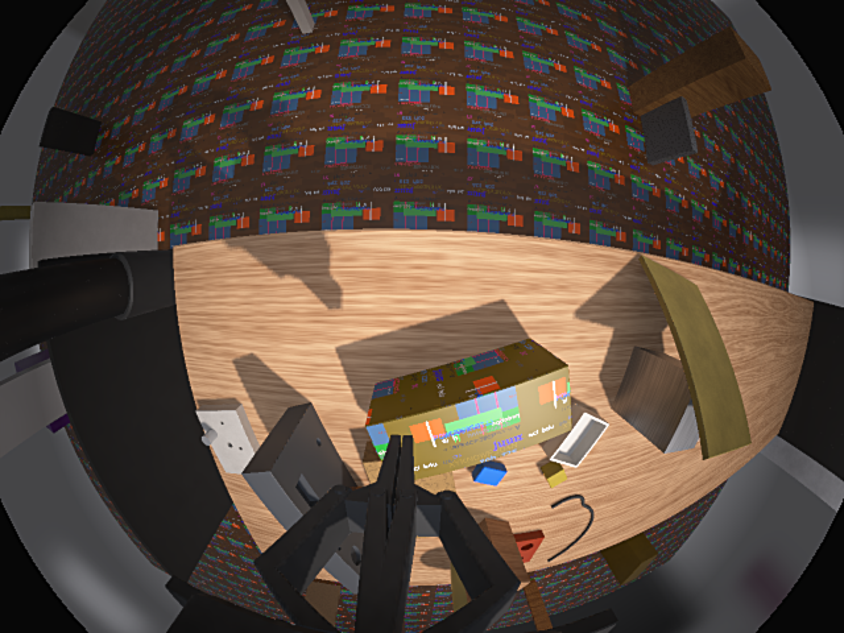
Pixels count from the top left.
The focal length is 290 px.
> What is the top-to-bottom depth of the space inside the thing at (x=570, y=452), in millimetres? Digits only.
21
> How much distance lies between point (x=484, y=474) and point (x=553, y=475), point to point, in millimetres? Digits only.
90
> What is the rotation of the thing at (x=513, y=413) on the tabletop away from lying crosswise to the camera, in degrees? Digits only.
16
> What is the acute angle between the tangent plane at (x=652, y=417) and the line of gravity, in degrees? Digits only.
0
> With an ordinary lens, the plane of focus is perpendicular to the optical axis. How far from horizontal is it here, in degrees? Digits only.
12
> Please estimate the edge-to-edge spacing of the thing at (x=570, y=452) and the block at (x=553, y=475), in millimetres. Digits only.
6
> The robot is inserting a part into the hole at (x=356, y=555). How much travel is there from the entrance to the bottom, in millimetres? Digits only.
5
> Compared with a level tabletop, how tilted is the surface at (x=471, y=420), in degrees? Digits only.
0
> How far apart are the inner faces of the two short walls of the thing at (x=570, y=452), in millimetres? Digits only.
63
